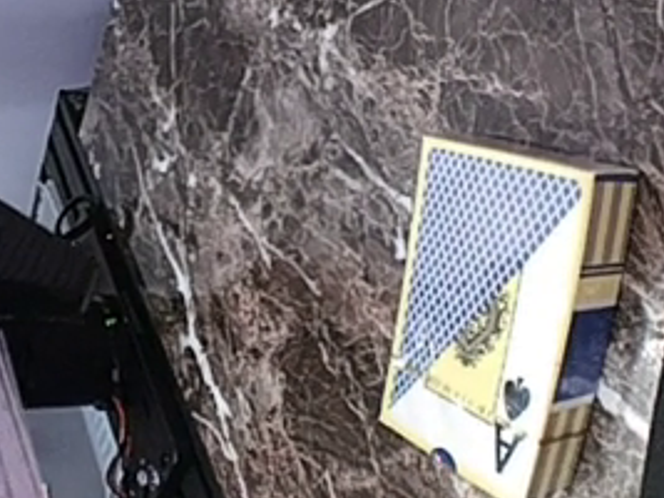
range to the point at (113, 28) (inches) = 20.3
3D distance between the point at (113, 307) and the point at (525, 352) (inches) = 12.7
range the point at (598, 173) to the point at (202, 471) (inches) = 11.1
